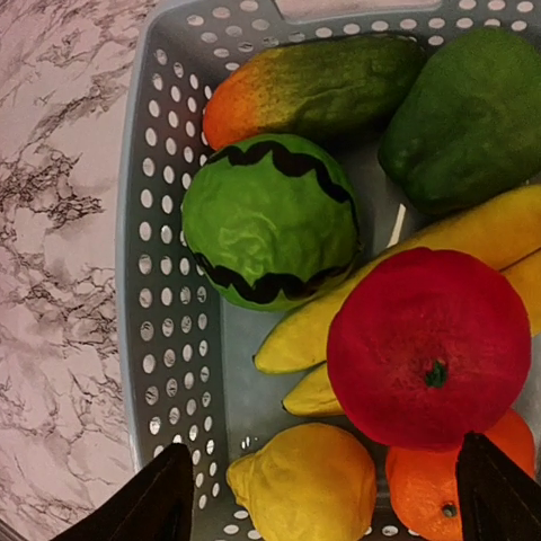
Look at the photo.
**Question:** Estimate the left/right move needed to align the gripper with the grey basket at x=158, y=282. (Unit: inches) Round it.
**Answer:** Left 3 in.

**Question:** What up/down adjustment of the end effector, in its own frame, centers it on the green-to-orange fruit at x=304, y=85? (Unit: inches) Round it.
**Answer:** Up 4 in.

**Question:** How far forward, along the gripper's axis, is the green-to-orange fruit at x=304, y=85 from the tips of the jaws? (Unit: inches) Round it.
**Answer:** 5 in.

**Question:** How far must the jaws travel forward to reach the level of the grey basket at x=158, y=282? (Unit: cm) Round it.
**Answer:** 9 cm.

